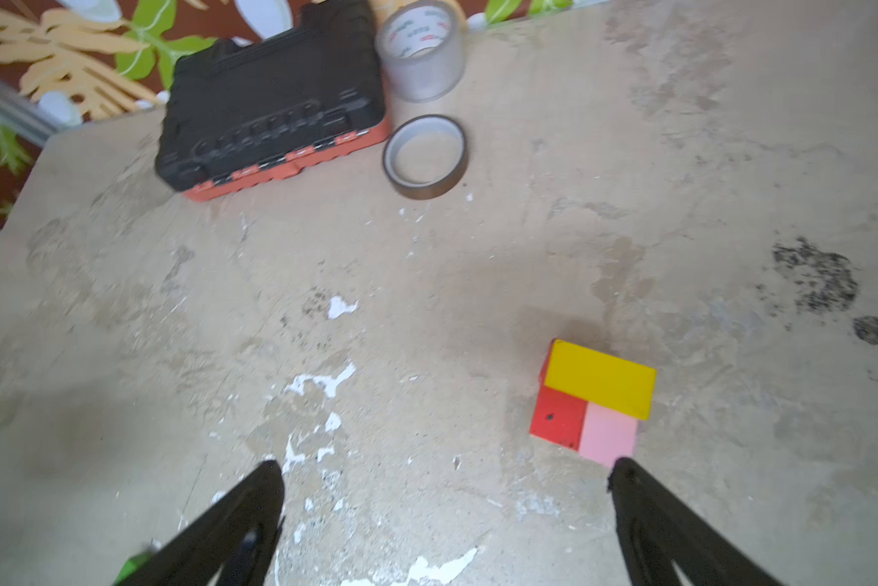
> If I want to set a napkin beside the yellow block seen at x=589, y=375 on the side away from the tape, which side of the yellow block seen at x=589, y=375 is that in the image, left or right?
Right
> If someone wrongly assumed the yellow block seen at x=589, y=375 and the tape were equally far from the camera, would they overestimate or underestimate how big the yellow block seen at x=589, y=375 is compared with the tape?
Overestimate
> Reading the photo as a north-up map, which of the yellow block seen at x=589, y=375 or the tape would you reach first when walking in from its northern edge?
The tape
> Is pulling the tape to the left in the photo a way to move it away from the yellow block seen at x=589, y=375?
Yes
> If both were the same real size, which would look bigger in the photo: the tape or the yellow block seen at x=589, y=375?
The yellow block
